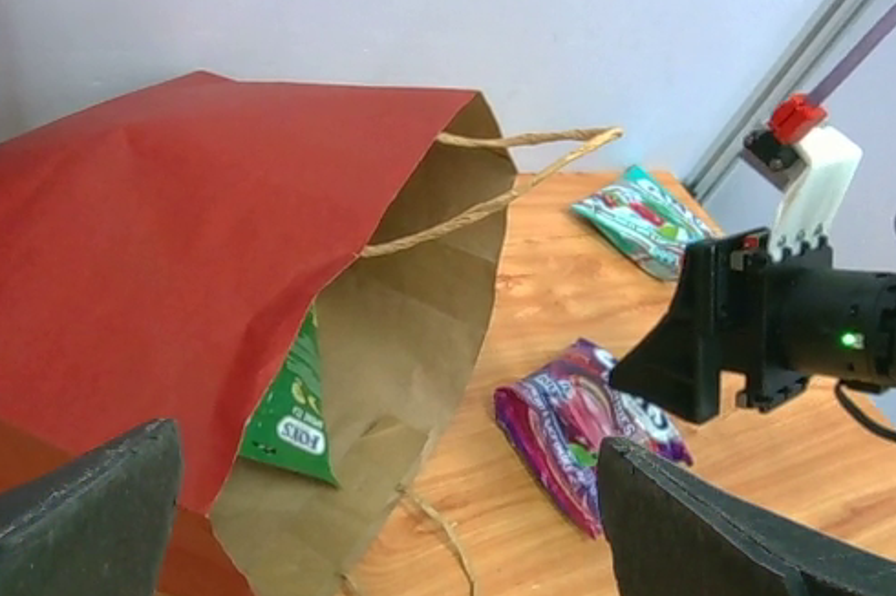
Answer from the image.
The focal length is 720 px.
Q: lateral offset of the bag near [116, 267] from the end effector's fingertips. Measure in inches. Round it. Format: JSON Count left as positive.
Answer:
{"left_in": 4}
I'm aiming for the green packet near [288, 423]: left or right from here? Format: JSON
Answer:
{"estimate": "left"}
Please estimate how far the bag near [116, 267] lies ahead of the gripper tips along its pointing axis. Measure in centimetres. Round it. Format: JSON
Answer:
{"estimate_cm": 13}
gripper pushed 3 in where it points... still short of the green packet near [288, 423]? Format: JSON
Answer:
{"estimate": true}
